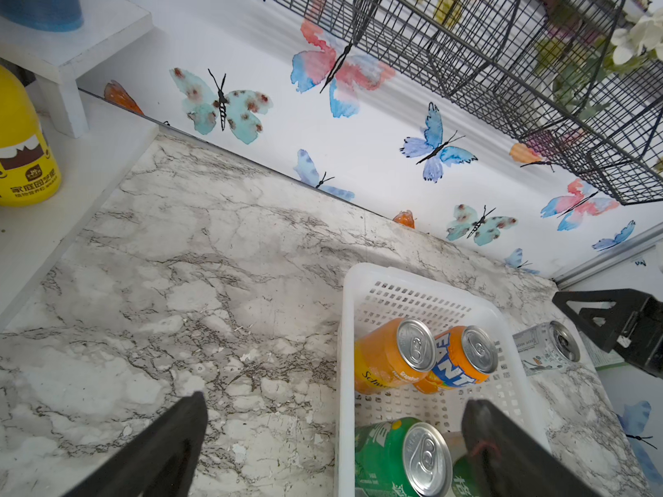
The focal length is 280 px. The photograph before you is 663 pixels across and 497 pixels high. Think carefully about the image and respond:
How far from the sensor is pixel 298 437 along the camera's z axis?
309 millimetres

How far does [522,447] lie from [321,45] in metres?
0.451

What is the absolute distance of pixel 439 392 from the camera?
1.217 ft

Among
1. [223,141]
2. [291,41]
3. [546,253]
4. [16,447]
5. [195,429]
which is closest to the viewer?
[195,429]

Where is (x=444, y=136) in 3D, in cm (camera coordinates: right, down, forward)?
(19.1, -17.8, 47.5)

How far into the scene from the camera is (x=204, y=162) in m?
0.455

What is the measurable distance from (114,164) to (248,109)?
20.4cm

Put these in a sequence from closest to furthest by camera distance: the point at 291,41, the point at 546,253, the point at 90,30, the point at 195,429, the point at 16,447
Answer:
the point at 195,429 → the point at 16,447 → the point at 90,30 → the point at 291,41 → the point at 546,253

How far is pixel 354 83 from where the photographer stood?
1.391ft

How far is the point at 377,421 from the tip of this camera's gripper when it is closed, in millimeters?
307

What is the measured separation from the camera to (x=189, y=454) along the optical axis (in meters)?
0.090

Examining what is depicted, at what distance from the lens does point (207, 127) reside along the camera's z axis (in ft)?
1.579

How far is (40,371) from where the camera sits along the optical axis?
0.253 m

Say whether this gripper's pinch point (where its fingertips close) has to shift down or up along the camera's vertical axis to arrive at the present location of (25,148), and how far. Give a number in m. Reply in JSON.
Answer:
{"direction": "up", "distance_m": 0.140}

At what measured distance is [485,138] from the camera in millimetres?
476

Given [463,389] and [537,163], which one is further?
[537,163]

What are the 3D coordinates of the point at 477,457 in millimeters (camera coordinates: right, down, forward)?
(44, 59, 83)

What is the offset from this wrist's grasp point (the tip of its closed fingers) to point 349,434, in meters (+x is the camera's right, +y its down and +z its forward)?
(0.014, 0.094, 0.137)

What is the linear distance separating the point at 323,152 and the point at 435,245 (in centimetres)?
30.2

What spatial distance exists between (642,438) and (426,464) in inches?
26.73

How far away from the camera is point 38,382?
0.816 feet

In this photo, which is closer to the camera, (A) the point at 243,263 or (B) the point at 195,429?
(B) the point at 195,429

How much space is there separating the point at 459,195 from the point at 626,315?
1.078 feet

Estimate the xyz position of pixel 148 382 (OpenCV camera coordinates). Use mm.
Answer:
(-185, 127, 281)

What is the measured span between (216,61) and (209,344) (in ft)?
1.215

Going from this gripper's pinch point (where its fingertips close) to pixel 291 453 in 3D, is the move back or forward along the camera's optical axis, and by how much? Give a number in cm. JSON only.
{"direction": "forward", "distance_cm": 20.4}
